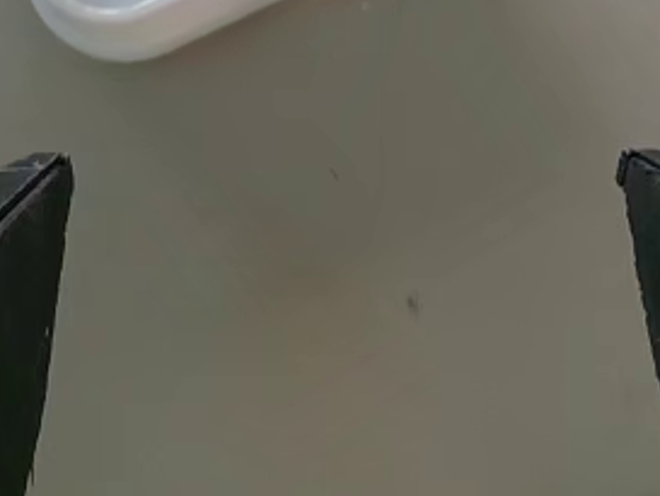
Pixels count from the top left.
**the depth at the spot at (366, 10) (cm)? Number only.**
16.9

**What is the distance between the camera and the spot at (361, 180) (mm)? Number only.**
164

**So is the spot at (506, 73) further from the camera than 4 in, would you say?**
yes

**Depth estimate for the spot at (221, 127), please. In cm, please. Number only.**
16.5

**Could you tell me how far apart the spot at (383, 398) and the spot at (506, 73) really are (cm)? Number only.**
6.0

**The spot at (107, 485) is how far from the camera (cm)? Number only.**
15.6

